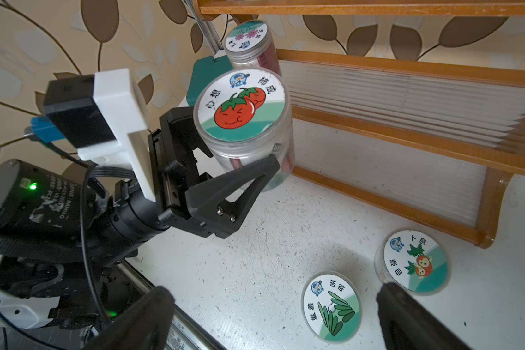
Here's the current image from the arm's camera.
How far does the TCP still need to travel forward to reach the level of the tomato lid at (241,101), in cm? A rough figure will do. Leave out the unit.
13
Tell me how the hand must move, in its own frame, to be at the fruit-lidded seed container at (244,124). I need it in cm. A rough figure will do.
left 2, up 5, forward 11
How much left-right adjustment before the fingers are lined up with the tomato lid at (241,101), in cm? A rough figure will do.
left 3
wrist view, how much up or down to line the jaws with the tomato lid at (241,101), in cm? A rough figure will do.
up 6
